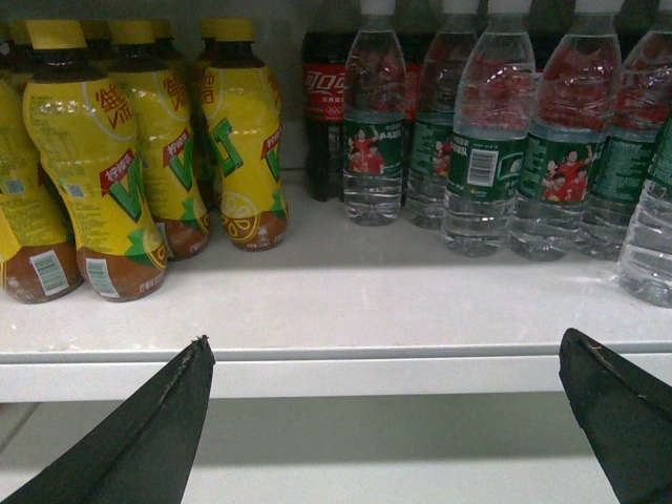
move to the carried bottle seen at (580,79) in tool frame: 0.175 m to the right, 0.028 m up and 0.278 m forward
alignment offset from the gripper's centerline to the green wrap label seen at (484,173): 0.113 m to the right and 0.048 m down
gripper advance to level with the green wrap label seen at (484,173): 0.279 m
